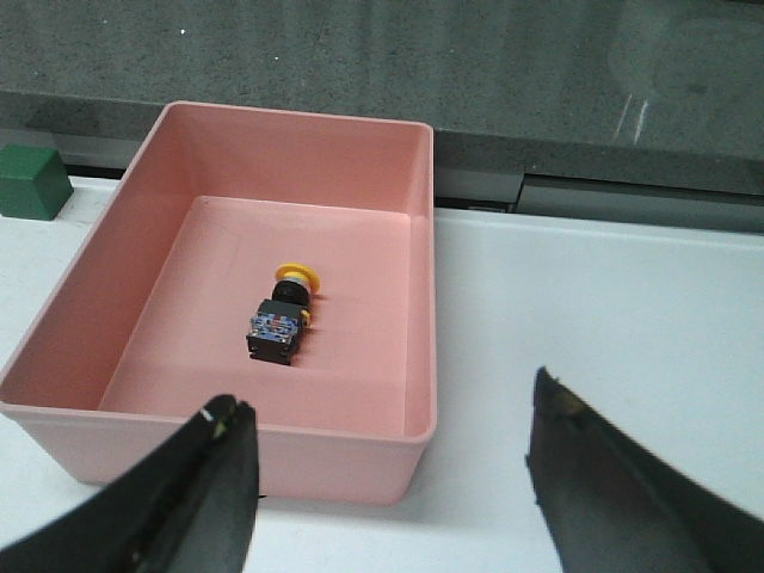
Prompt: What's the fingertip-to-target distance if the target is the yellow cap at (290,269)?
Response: 38cm

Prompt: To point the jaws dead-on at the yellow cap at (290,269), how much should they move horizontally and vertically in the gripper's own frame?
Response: left: 8cm, down: 10cm

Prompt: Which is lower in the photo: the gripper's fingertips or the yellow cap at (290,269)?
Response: the gripper's fingertips

